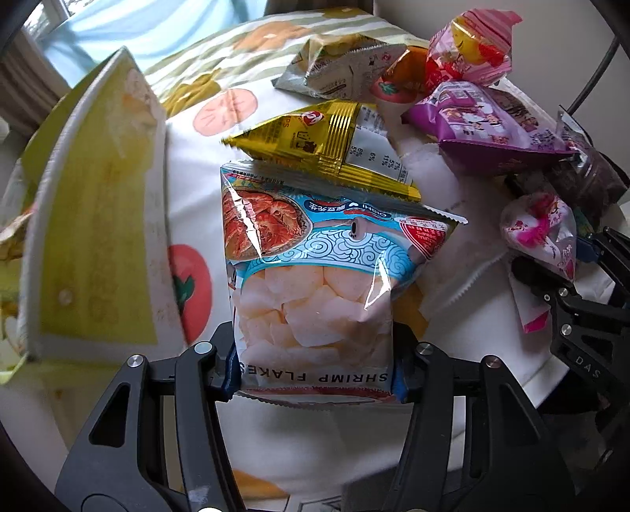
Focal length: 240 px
Of the spot at pixel (186, 184) and the spot at pixel (327, 280), the one with the larger depth is the spot at pixel (186, 184).
Looking through the camera, the spot at pixel (295, 221) is about 8.7 cm away.
Measured point to point, the spot at pixel (327, 280) and the spot at pixel (230, 436) are 15.6 cm apart.
From the look of it, the spot at pixel (230, 436) is 12.9 cm from the camera.
The distance from the camera to the spot at pixel (278, 252) is 8.0 cm.
